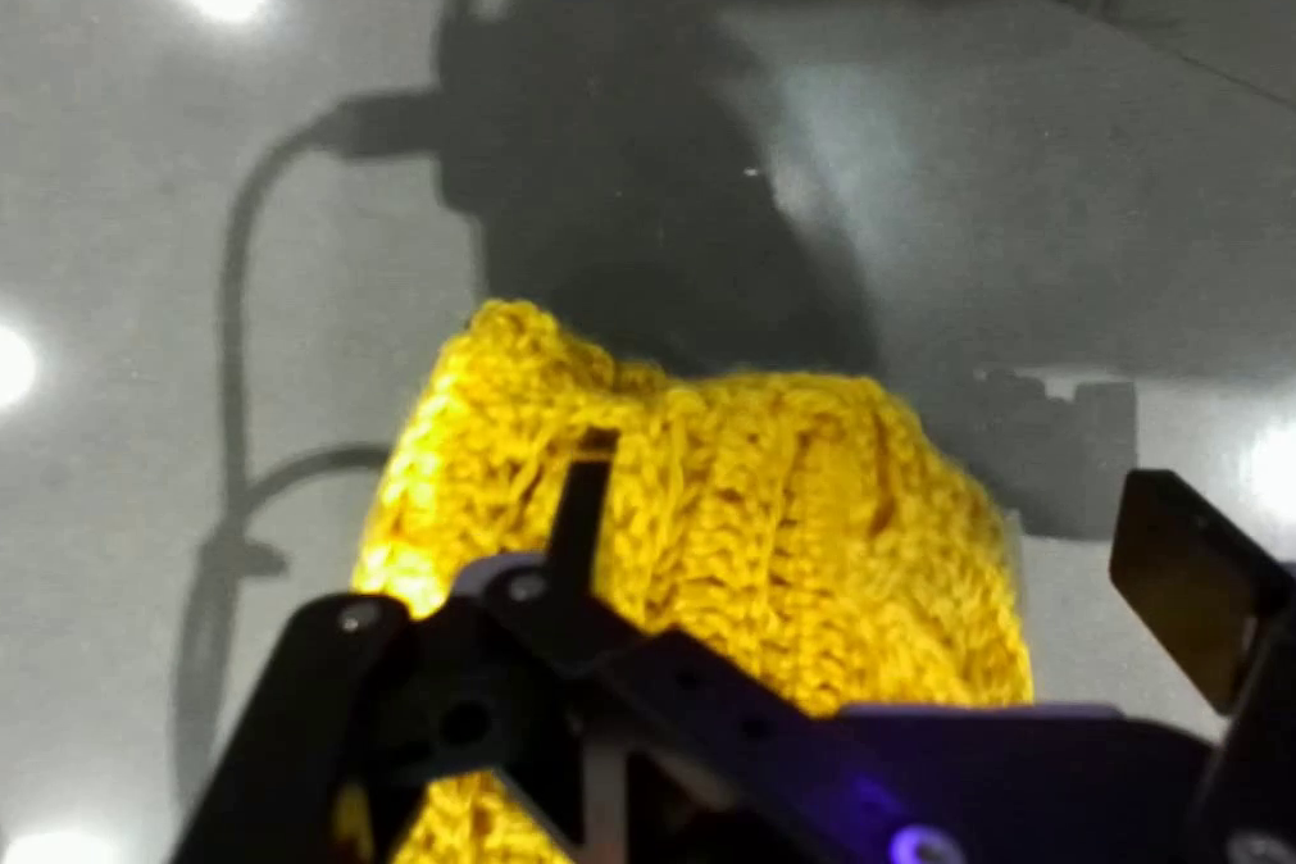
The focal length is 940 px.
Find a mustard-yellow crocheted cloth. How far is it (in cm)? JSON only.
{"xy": [801, 539], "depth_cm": 17.6}
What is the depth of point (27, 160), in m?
0.237
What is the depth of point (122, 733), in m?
0.228
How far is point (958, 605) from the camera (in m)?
0.179
